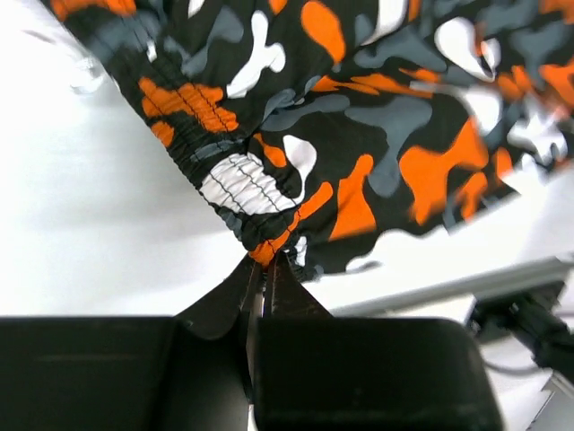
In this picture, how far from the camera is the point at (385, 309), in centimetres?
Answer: 43.5 cm.
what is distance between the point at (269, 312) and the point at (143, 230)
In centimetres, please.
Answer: 21.8 cm.
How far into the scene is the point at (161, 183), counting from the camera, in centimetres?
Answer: 26.2 cm.
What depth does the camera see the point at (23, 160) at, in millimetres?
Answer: 223 mm.
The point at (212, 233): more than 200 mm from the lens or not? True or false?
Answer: True.
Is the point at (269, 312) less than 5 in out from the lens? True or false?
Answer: True.
